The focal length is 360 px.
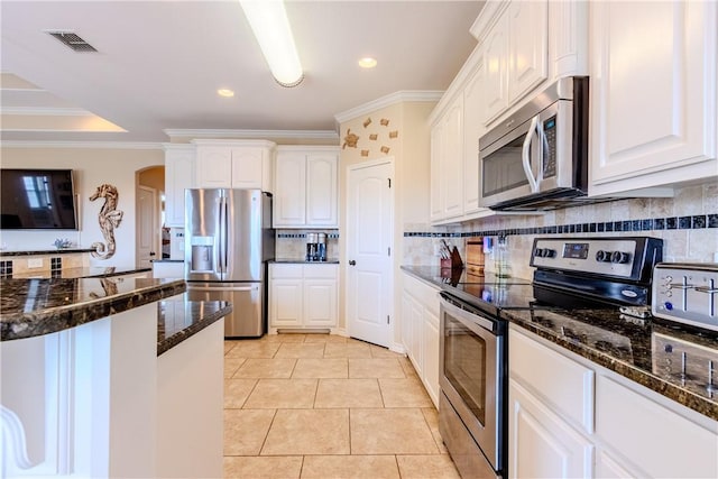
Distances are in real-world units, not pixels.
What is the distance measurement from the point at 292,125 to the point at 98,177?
11.1 ft

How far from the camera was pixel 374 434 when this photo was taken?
214cm

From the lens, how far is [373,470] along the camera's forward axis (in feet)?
5.97

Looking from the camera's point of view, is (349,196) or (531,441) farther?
(349,196)

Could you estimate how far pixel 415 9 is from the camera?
236cm

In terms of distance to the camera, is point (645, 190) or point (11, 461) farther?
point (645, 190)

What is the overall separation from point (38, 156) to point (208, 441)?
650 cm

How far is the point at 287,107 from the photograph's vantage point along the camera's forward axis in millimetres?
4062

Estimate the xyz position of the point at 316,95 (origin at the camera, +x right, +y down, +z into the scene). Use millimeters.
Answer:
(-438, -1497, 3740)

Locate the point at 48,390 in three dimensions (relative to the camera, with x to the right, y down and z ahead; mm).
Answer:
(-546, 267, 632)

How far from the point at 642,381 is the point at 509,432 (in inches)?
28.5

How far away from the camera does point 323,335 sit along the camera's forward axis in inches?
172

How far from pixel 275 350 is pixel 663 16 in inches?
147

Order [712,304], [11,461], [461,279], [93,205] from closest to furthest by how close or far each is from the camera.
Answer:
[11,461] → [712,304] → [461,279] → [93,205]

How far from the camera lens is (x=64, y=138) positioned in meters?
5.37

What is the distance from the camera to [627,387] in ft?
2.52

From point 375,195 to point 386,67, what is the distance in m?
1.29

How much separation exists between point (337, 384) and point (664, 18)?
2.76 meters

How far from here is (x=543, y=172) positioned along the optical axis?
142 centimetres

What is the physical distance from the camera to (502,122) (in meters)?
1.82

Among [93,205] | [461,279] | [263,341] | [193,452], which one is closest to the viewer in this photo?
[193,452]

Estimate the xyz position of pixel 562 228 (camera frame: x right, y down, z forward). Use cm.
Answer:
(110, -6, 195)

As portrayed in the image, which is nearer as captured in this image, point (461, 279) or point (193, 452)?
point (193, 452)
